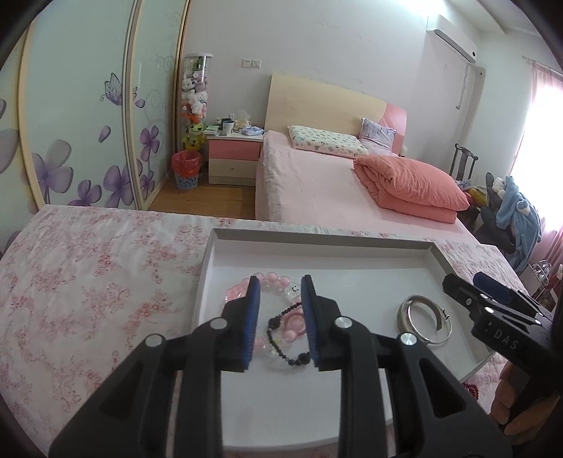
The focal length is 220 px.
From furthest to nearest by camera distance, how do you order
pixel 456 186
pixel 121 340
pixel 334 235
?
pixel 456 186
pixel 334 235
pixel 121 340

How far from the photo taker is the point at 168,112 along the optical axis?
5.080 ft

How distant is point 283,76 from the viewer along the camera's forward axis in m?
1.580

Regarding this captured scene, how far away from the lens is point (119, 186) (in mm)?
1051

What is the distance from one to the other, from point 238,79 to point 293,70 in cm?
51.8

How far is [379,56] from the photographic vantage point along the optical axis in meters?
1.474

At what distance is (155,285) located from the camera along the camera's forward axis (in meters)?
0.193

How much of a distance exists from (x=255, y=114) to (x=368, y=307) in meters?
2.025

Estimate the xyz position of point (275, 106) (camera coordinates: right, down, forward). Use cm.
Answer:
(-4.5, -111.2, 173.5)

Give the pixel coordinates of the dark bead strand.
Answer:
(274,322)

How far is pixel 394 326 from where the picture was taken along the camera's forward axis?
0.195 metres

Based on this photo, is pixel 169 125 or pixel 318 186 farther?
pixel 169 125

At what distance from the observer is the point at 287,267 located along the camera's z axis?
0.792 feet

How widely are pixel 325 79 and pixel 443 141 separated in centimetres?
179.2

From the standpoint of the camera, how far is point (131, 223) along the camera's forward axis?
0.842ft

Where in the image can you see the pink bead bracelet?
(278, 282)

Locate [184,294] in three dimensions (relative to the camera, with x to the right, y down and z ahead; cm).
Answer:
(-9.6, 6.4, 19.4)

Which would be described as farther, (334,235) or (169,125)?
(169,125)

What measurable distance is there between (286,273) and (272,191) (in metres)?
0.860
